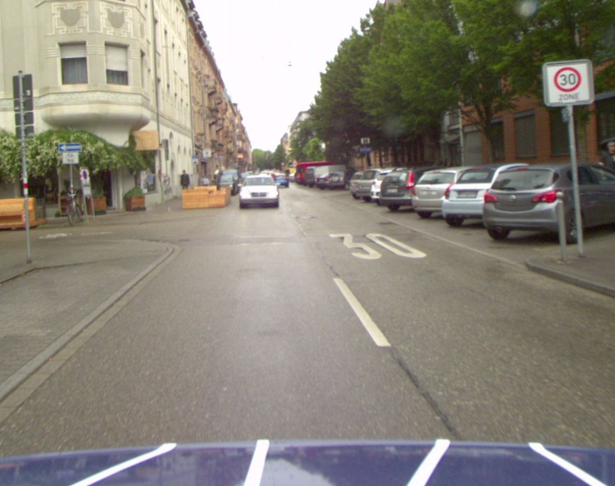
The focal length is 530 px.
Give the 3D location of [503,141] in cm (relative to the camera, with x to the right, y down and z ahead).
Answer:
(1145, -610, 3204)

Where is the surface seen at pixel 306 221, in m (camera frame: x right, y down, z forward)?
(-0.10, -0.75, 16.99)

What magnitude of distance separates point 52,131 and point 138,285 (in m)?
16.3

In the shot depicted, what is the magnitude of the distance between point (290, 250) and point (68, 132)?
1466 cm

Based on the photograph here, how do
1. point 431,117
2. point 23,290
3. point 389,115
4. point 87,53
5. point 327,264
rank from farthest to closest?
point 389,115
point 431,117
point 87,53
point 327,264
point 23,290

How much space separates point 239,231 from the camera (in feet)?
49.8

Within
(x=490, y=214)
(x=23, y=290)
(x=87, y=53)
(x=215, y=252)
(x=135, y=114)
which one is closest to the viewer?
(x=23, y=290)

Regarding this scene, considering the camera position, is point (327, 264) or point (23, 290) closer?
point (23, 290)

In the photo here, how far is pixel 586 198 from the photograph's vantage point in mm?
10028

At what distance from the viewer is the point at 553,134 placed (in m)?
26.5

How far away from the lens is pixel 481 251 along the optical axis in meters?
10.2

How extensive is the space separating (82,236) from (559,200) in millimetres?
12925

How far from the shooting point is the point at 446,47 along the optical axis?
73.8ft

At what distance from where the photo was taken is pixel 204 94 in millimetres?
53595

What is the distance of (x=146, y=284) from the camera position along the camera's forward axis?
321 inches

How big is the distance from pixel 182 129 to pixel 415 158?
73.3 ft

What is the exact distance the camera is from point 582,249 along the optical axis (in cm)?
941

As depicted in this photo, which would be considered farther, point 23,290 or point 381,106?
point 381,106

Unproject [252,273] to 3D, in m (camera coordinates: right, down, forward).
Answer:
(-0.92, 0.45, 8.51)

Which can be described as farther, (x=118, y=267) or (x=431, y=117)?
(x=431, y=117)

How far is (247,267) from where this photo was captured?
943cm

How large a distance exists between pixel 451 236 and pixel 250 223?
6.99 metres

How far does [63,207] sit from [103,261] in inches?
524
